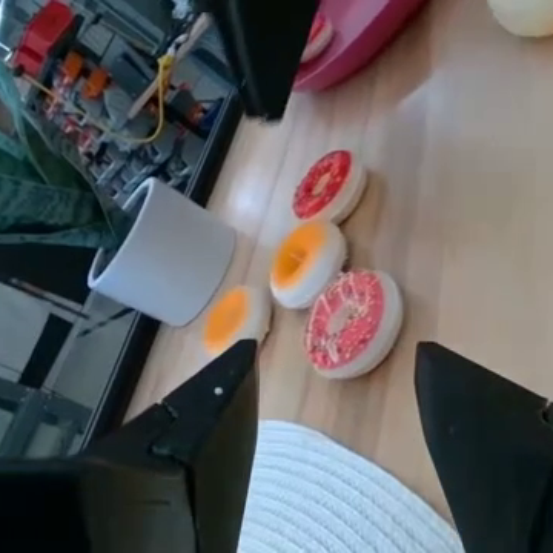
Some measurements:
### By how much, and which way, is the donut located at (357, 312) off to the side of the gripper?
15 millimeters to the right

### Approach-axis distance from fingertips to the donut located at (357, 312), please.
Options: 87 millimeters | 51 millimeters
87 millimeters

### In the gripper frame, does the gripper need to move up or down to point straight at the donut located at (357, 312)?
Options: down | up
down

